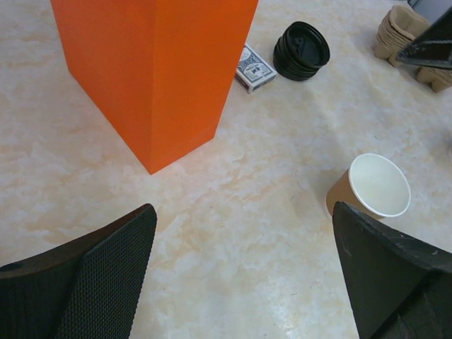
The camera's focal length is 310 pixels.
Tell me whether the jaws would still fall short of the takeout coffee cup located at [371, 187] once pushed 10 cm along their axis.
Yes
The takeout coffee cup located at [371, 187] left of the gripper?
No
